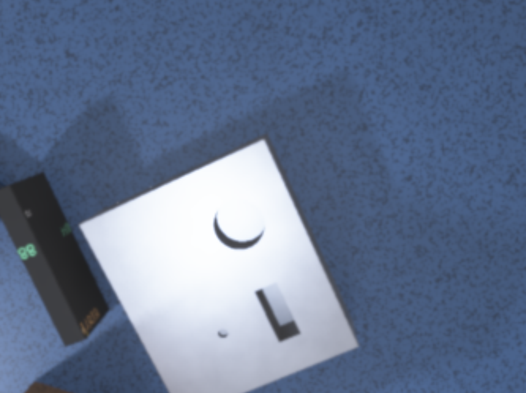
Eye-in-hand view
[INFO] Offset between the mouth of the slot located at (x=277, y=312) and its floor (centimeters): 3.3 centimetres
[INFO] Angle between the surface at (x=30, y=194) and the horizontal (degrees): 90°
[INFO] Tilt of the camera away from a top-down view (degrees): 10°
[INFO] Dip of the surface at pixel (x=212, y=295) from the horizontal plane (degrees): 0°
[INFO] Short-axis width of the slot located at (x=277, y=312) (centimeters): 1.6 centimetres
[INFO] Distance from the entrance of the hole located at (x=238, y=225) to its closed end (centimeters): 2.8 centimetres
